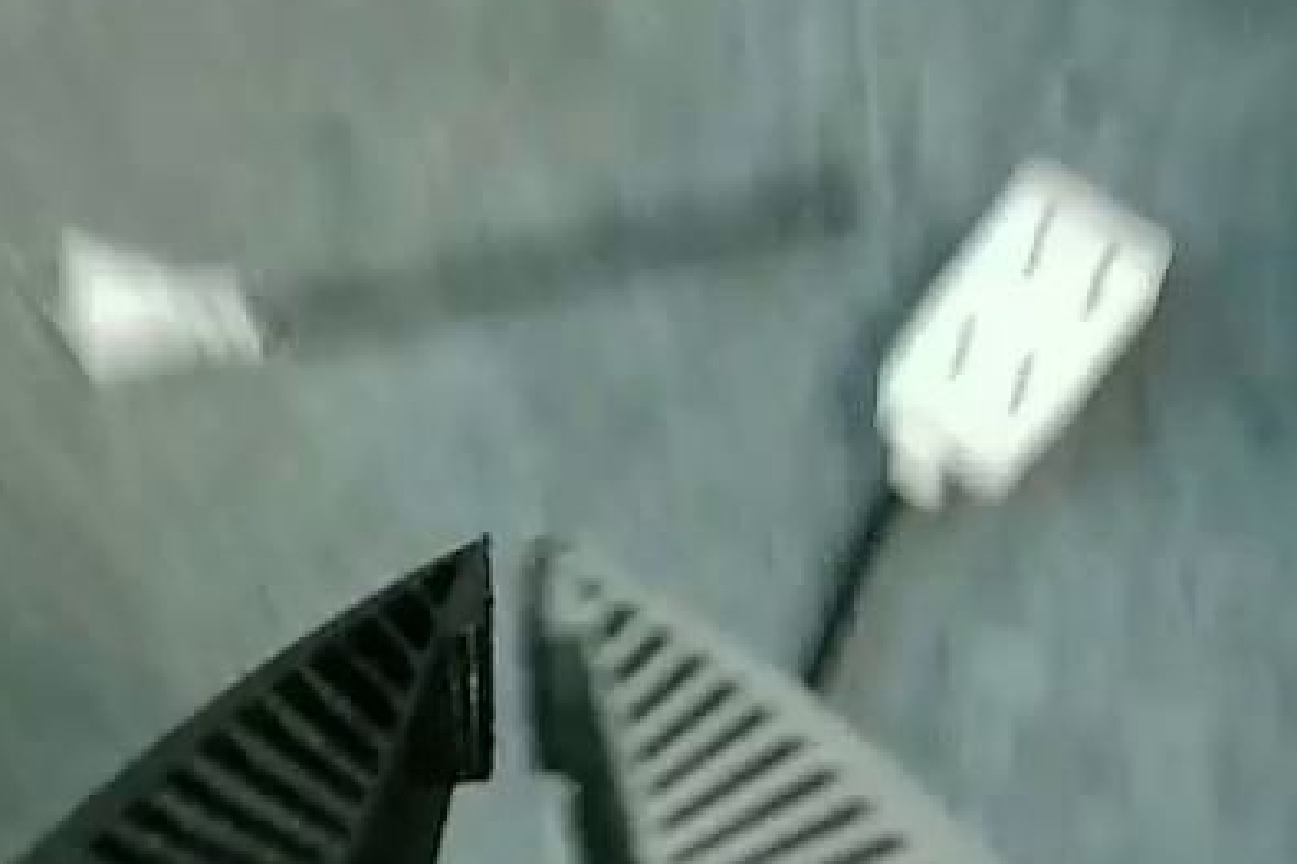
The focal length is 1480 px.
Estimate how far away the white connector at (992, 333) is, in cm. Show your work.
True size ≈ 3.1 cm
Edge pixels: (933, 290), (1081, 400)
Size in the image = √((1081 - 933)² + (400 - 290)²) = 184 px
Distance from the camera = focal length · true size / size in the image = 1480 · 3.1 / 184 = 24.9 cm
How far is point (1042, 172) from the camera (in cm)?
27.5
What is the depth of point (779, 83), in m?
0.290
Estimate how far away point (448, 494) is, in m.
0.310
